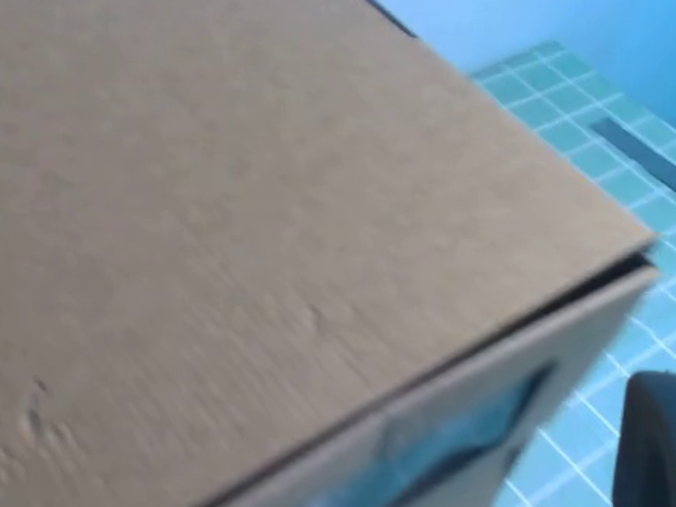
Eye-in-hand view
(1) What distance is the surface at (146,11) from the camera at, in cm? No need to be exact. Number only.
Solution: 38
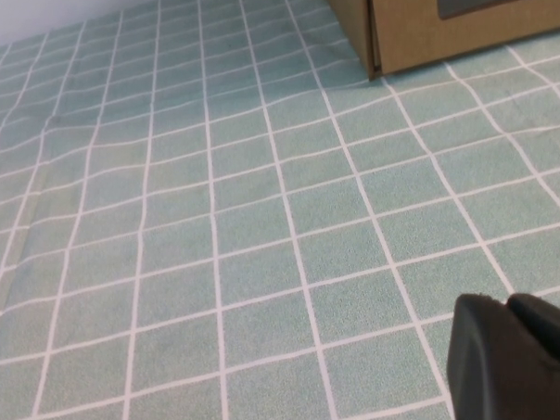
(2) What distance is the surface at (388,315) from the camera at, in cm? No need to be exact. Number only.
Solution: 26
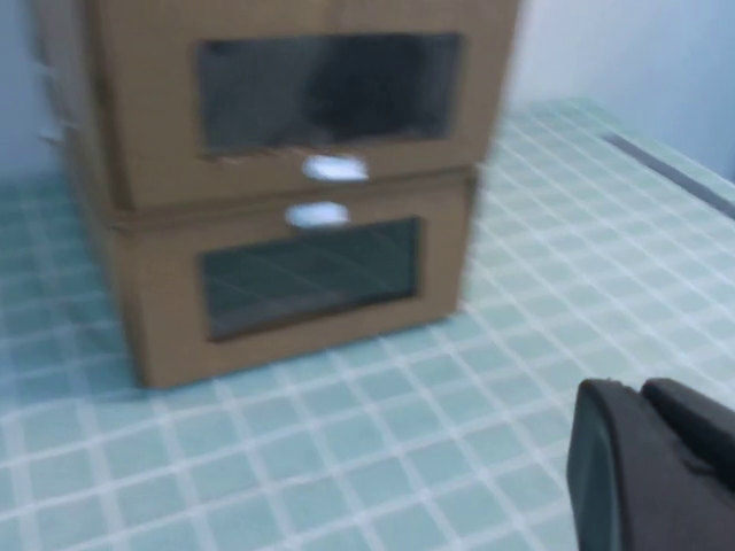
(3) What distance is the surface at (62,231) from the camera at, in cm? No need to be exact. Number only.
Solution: 62
